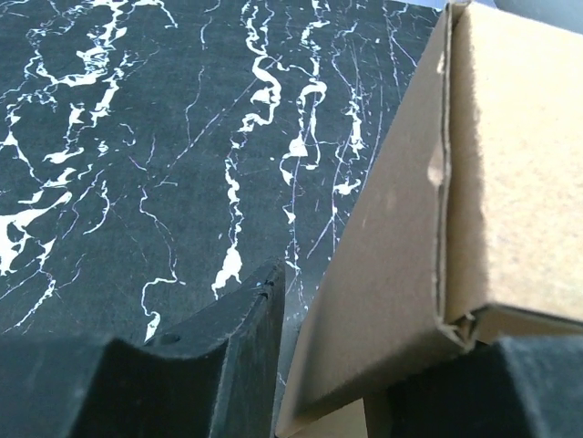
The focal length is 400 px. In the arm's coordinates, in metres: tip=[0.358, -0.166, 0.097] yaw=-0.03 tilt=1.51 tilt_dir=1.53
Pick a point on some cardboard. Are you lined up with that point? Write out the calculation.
Cardboard: at (532, 225)
Where the gripper would land if it went straight down: (290, 343)
Error right in the image ≈ 0.011 m
Error up in the image ≈ -0.046 m (measured in the arm's xy plane; from this camera angle, the point appears above the landing spot)
Image right, in the arm's axes = (cos(yaw), sin(yaw)) = (cos(-0.03), sin(-0.03)) = (1.000, -0.030)
Image up, in the arm's axes = (-sin(yaw), cos(yaw)) = (0.030, 1.000)
Move = error right × image right + error up × image up = 0.011 × (1.000, -0.030) + (-0.046) × (0.030, 1.000) = (0.010, -0.046) m
Goal = tip + move = (0.358, -0.166) + (0.010, -0.046) = (0.368, -0.212) m
Distance to move = √(0.010² + (-0.046)²) = 0.047 m
Lined up (within 0.02 m)? 0.047 ≥ 0.02, so no
